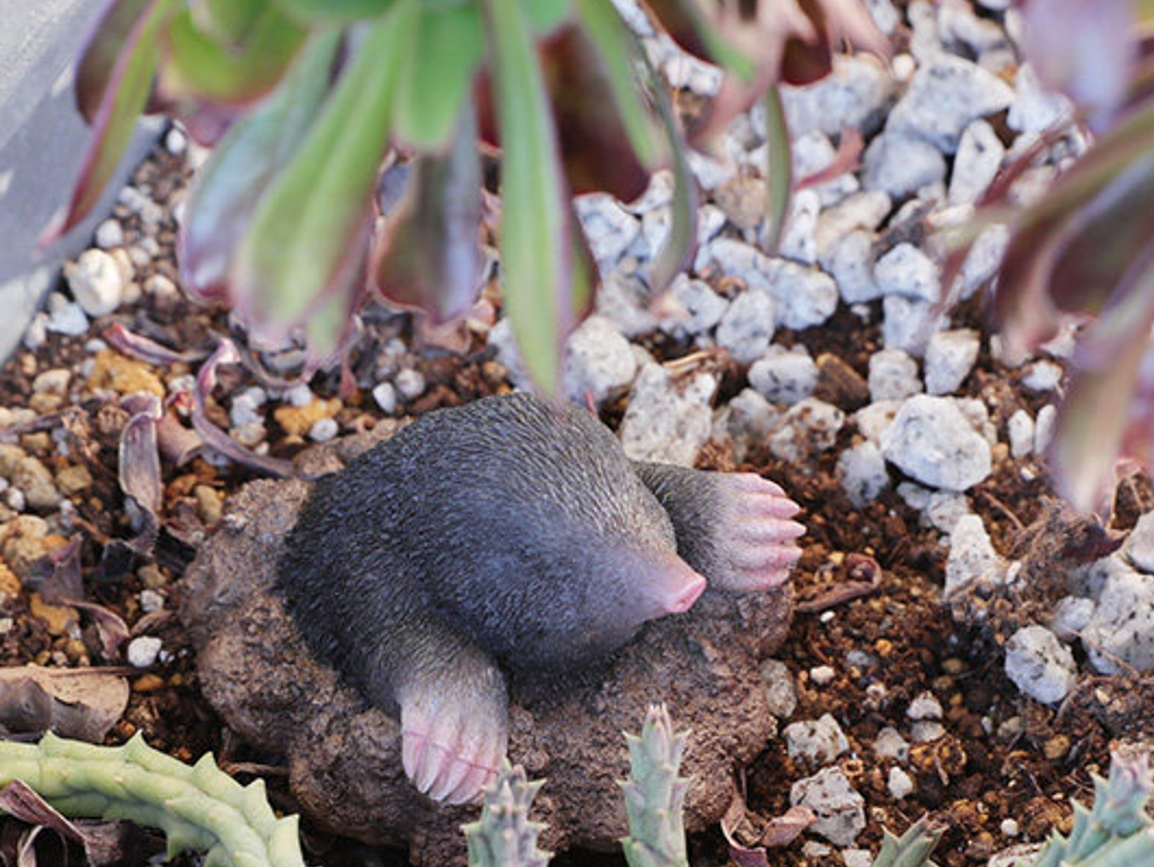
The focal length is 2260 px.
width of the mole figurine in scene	11 cm.
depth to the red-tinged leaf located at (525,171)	34 cm.
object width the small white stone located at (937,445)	2 cm.
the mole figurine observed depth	48 cm.
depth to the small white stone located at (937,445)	53 cm.
